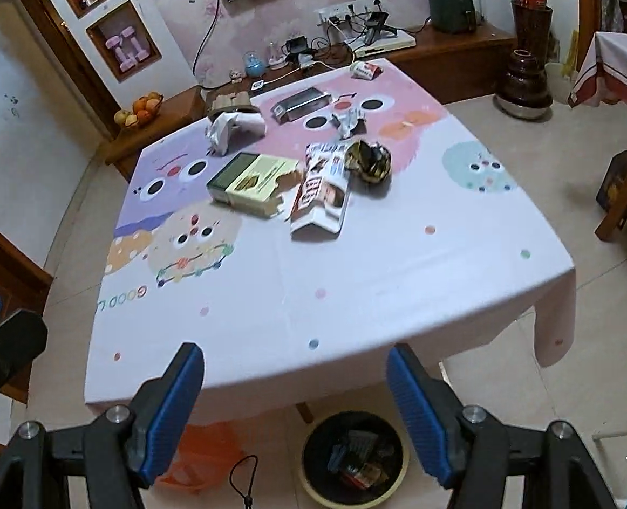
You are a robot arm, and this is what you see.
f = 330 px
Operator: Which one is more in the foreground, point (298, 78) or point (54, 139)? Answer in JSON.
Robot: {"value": "point (298, 78)"}
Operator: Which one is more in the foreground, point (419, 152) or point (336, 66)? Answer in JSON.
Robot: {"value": "point (419, 152)"}
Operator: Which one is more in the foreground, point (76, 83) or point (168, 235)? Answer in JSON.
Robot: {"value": "point (168, 235)"}
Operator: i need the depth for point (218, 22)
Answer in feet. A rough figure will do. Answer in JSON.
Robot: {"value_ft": 4}
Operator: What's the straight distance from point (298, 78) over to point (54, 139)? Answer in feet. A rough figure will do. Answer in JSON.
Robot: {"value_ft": 7}
